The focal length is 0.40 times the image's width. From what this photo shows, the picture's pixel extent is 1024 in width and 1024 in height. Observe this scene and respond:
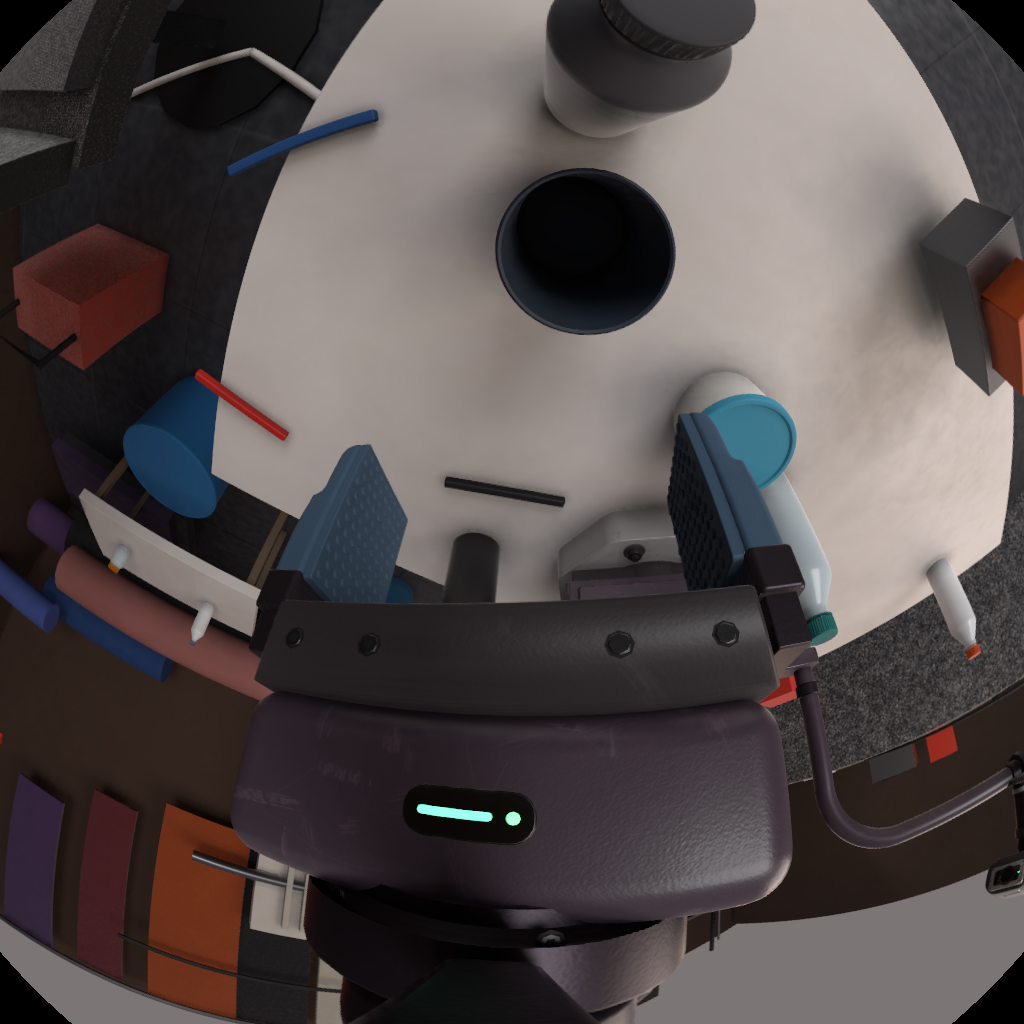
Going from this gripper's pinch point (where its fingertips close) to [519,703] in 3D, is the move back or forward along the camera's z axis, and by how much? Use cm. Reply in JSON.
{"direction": "back", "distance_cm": 7.4}

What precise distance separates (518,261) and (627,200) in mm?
81

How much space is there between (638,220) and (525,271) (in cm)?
8.1

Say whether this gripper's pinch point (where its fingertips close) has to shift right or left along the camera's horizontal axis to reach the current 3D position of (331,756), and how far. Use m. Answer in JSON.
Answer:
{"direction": "left", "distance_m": 0.033}

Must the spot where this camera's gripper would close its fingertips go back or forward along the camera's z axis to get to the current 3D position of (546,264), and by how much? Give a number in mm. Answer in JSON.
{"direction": "forward", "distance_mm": 135}

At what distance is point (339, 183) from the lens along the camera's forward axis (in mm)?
219

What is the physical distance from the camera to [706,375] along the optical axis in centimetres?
32.6

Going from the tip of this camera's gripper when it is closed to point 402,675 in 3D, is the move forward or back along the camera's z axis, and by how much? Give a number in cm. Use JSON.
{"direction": "back", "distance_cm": 6.8}

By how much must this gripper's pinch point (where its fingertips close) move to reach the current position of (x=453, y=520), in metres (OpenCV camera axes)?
(-0.076, 0.023, 0.366)

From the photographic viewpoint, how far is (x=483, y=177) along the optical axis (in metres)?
0.221

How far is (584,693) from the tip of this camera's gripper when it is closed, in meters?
0.085

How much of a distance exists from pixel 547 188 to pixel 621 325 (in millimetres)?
134

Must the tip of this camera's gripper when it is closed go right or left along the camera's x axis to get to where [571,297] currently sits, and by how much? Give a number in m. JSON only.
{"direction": "right", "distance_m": 0.034}

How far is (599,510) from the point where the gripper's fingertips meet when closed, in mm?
351

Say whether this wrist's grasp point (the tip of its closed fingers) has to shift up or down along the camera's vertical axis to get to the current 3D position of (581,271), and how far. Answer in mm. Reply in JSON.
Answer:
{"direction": "up", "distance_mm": 169}

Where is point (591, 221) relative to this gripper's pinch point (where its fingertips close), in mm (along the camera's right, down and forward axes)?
(53, -196, 107)

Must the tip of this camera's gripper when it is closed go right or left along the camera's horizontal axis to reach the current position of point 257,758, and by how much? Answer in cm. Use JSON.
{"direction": "left", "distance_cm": 4.9}

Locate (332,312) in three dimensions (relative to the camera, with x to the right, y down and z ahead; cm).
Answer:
(-15.7, -17.5, 30.3)

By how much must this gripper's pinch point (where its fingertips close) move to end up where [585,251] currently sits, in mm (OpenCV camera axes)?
(50, -180, 125)

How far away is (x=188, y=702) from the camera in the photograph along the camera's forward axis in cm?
185.0
